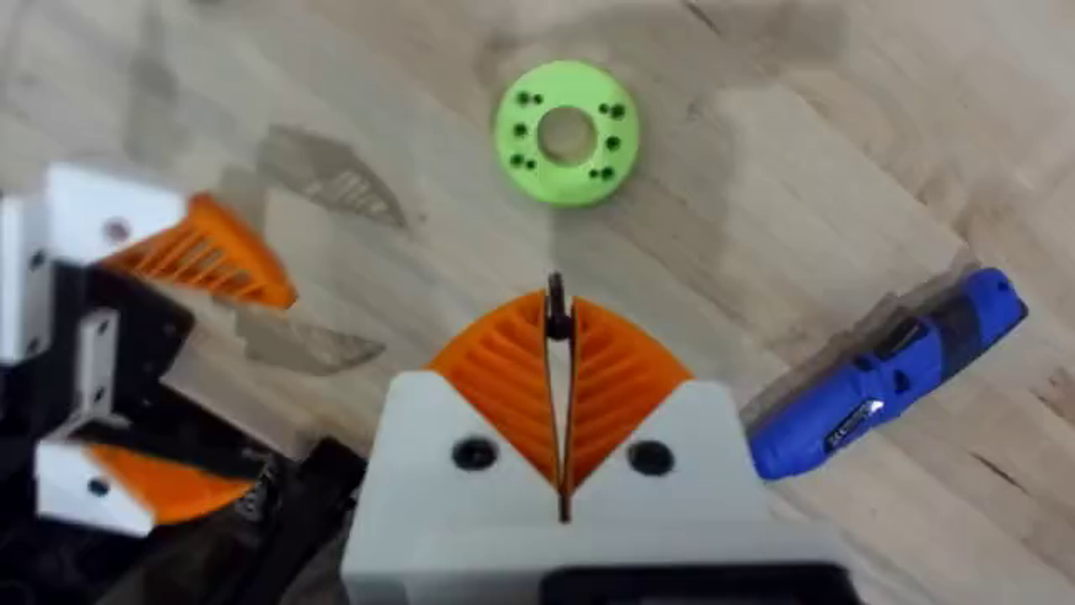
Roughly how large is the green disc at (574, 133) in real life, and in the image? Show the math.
Real size ≈ 8.9 cm
Edges: (494, 133), (639, 133)
Size in pixels = 639 − 494 = 145 px
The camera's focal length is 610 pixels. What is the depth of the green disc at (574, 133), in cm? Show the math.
Depth = focal length × real size ÷ size in pixels = 610 × 8.9 ÷ 145 = 37.4 cm
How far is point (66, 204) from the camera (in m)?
0.250
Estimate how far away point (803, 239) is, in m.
0.415
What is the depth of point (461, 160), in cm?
40.8
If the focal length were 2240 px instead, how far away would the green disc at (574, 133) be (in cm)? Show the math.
Depth = focal length × real size ÷ size in pixels = 2240 × 8.9 ÷ 145 = 137.5 cm
